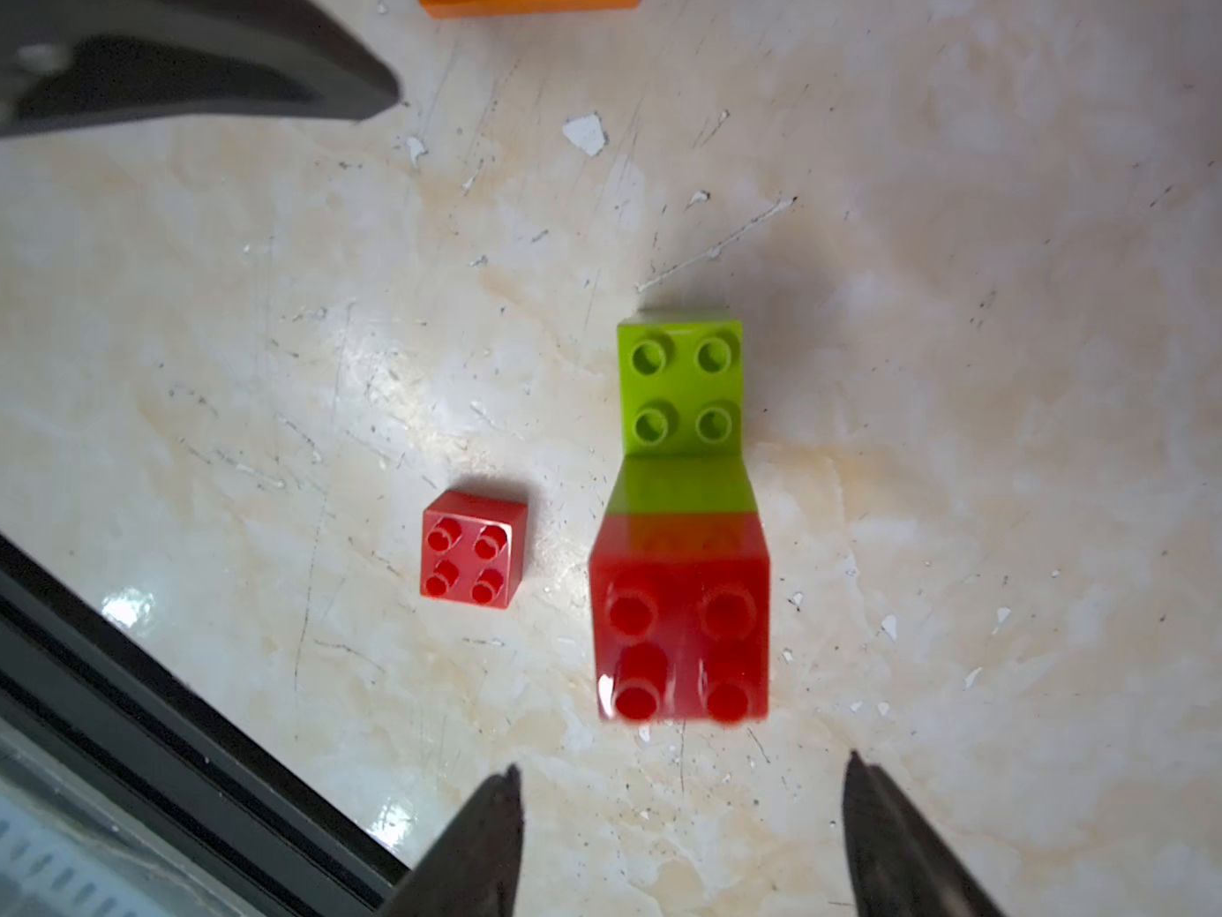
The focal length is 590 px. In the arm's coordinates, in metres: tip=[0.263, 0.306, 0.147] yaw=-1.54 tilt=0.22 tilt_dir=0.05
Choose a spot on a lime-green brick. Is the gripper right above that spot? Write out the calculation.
Lime-green brick: pixel (680, 359)
Going straight down, the gripper lands at: (687, 520)
Gap right in the picture ≈ -0.002 m
Gap up in the picture ≈ 0.060 m
Picture right, in the arm's axes = (cos(yaw), sin(yaw)) = (cos(-1.54), sin(-1.54)) = (0.031, -1.000)
Picture up, in the arm's axes = (-sin(yaw), cos(yaw)) = (1.000, 0.031)
Move = gap right × picture right + gap up × picture up = -0.002 × (0.031, -1.000) + 0.060 × (1.000, 0.031) = (0.060, 0.004) m
Goal = tip + move = (0.263, 0.306) + (0.060, 0.004) = (0.323, 0.310) m
Distance to move = √(0.060² + 0.004²) = 0.060 m
Lined up (within 0.02 m)? 0.060 ≥ 0.02, so no
